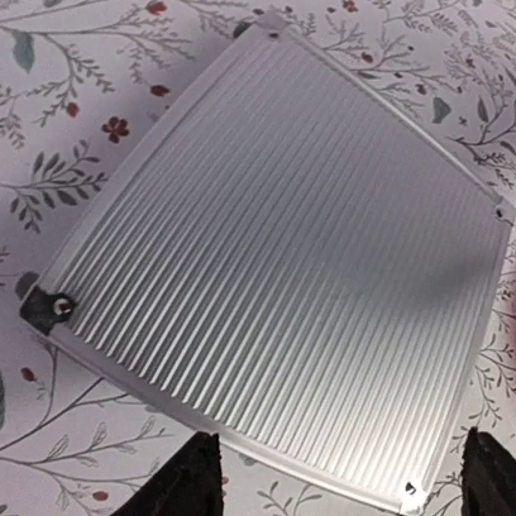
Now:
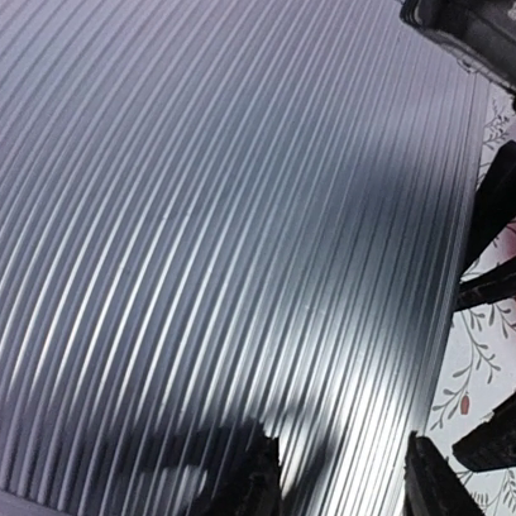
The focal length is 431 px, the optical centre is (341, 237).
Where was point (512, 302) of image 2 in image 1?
[515, 373]
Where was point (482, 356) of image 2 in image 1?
[490, 407]
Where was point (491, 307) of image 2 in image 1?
[499, 374]
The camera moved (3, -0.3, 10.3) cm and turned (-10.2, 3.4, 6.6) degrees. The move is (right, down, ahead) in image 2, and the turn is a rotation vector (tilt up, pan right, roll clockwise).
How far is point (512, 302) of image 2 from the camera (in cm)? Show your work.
In image 1: (515, 373)
Lens distortion: too large to triangulate
Estimated depth ≈ 23.7 cm
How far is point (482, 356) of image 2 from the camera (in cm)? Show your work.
In image 1: (490, 407)
Lens distortion: too large to triangulate
Estimated depth ≈ 21.8 cm
